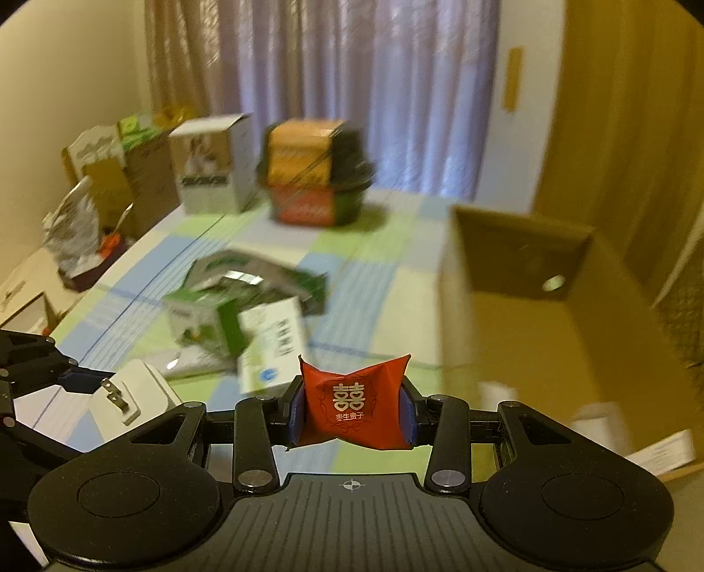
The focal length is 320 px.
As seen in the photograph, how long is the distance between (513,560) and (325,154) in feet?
1.649

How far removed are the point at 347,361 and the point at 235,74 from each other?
1.565 meters

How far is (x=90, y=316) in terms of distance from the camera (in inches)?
15.48

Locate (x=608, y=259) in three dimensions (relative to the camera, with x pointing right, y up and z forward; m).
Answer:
(0.313, 0.054, 0.305)

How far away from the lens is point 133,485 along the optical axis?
0.044m

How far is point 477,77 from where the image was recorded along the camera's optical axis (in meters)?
1.053

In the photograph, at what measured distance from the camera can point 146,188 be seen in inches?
40.98

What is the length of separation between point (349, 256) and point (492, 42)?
122.4 centimetres

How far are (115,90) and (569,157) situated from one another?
2.074 meters

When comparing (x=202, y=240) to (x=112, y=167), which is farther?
(x=112, y=167)

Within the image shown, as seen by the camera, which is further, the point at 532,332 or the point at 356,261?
the point at 356,261

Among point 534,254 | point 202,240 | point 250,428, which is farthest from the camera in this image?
point 202,240

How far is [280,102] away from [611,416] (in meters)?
1.583

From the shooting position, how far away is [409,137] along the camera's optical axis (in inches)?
52.61

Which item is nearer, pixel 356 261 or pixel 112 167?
pixel 356 261

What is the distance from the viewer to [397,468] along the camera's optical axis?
260 mm

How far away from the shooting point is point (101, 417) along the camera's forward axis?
0.508 feet

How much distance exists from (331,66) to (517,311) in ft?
4.408

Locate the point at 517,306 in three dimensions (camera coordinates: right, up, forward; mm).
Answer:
(233, -4, 416)

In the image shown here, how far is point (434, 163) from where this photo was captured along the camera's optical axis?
1.377m

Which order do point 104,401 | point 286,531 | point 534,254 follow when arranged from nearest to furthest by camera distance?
point 286,531 → point 104,401 → point 534,254

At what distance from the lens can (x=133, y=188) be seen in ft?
3.163

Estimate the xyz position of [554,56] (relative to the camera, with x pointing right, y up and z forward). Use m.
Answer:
(0.417, 0.501, 0.425)
